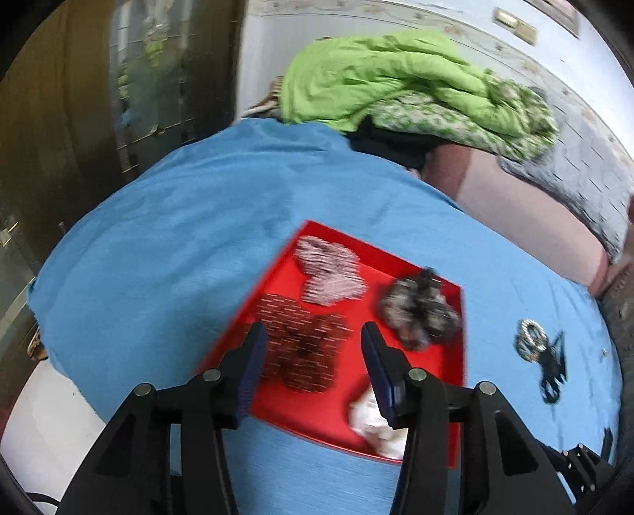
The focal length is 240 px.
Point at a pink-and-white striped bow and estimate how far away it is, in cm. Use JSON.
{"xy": [329, 273], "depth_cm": 26.0}
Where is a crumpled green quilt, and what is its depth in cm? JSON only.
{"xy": [400, 79], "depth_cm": 49.4}
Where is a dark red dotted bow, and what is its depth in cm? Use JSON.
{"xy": [304, 349], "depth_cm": 19.4}
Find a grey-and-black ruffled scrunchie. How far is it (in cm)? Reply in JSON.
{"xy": [419, 313], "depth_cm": 23.7}
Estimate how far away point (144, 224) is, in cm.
29.4
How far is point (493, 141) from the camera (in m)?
0.45
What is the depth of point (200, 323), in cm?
22.1
